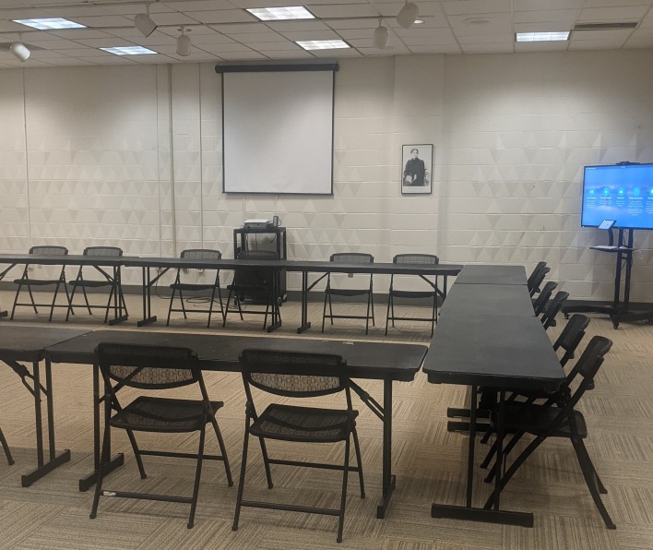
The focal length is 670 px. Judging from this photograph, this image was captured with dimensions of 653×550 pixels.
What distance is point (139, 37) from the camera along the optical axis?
734 centimetres

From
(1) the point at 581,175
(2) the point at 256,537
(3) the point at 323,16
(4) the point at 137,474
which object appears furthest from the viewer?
(1) the point at 581,175

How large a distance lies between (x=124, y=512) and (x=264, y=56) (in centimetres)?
661

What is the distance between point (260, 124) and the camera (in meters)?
8.74

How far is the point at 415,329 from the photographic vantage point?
23.6ft

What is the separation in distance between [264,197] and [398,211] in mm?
1809

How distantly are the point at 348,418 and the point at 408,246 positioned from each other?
226 inches

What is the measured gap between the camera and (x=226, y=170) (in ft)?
29.2

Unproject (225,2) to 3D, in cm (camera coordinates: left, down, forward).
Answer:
(90, -242, 593)

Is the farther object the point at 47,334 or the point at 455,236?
the point at 455,236

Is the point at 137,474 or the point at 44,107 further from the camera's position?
the point at 44,107

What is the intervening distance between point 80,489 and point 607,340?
260 centimetres

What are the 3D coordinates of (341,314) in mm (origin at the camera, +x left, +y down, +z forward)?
(-184, 475, 8102)

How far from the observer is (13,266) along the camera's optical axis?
8.68 metres

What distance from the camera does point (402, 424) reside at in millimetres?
4223

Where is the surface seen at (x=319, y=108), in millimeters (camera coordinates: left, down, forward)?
(88, -2124, 8539)

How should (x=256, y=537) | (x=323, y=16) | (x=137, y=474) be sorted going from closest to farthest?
(x=256, y=537) < (x=137, y=474) < (x=323, y=16)

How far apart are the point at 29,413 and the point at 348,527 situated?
2.54 metres

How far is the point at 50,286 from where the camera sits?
9656mm

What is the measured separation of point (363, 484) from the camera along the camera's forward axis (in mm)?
3258

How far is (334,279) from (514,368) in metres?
6.19

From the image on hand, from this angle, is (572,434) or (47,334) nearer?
(572,434)

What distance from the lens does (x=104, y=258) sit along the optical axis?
7266 mm
